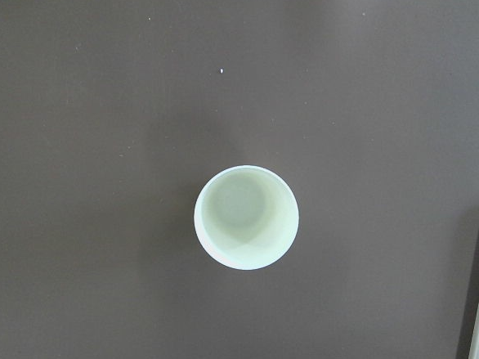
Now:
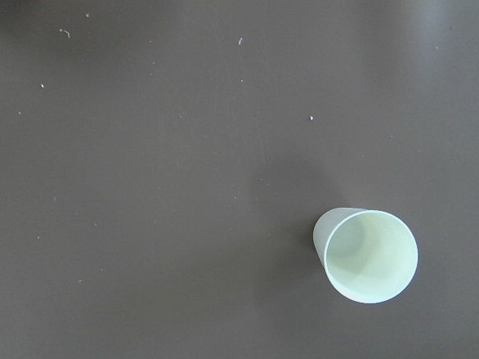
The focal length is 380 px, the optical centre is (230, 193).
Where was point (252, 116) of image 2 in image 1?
[156, 59]
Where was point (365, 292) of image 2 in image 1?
[243, 259]
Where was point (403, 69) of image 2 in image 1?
[325, 32]
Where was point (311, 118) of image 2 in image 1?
[220, 70]
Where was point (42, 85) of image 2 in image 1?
out of view
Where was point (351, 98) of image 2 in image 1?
[266, 55]
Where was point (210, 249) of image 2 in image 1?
[95, 199]
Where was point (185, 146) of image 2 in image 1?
[78, 81]
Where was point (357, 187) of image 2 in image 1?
[262, 153]
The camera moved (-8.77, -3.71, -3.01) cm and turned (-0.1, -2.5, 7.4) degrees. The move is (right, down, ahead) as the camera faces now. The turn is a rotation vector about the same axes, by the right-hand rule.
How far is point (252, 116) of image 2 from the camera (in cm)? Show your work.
In image 1: (156, 59)
Lens distortion: small
With the camera's turn undone = (156, 59) rotated by (0.1, 2.5, -7.4) degrees = (156, 69)
Parallax in x = 156 - 252 = -96 px
Pixels from centre = 156 - 230 = -74 px
Depth = (focal length * move right - pixels from centre * move ahead) / parallax = (380 * (-8.77) - (-74) * (-3.01)) / (-96) = (-3332.6 - 222.74) / (-96) = -3555.34 / (-96) = 37.0 cm
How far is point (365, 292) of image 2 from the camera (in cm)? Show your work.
In image 1: (243, 259)
Lens distortion: small
With the camera's turn undone = (243, 259) rotated by (0.1, 2.5, -7.4) degrees = (268, 255)
Parallax in x = 268 - 365 = -97 px
Pixels from centre = 268 - 230 = 38 px
Depth = (focal length * move right - pixels from centre * move ahead) / parallax = (380 * (-8.77) - 38 * (-3.01)) / (-97) = (-3332.6 - (-114.38)) / (-97) = -3218.22 / (-97) = 33.2 cm
